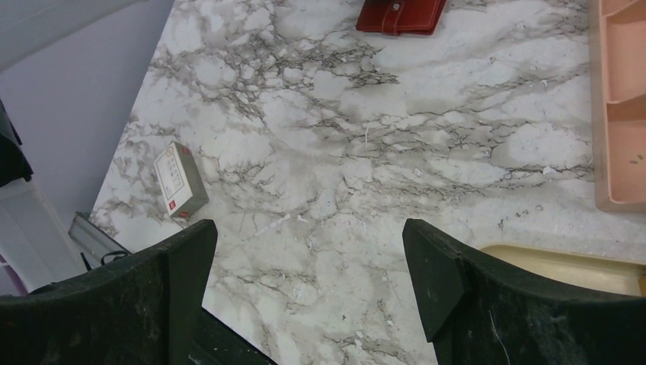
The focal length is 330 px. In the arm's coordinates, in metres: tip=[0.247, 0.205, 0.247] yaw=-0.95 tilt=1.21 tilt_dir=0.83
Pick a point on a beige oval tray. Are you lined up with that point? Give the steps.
Beige oval tray: at (602, 274)
Going straight down, the gripper lands at: (424, 255)
Error right in the picture ≈ 0.146 m
Error up in the picture ≈ -0.022 m
Picture right, in the arm's axes = (cos(yaw), sin(yaw)) = (cos(-0.95), sin(-0.95)) = (0.582, -0.813)
Picture up, in the arm's axes = (-sin(yaw), cos(yaw)) = (0.813, 0.582)
Move = error right × picture right + error up × picture up = 0.146 × (0.582, -0.813) + (-0.022) × (0.813, 0.582) = (0.067, -0.132) m
Goal = tip + move = (0.247, 0.205) + (0.067, -0.132) = (0.314, 0.073) m
Distance to move = √(0.067² + (-0.132)²) = 0.148 m
Lined up (within 0.02 m)? 0.148 ≥ 0.02, so no
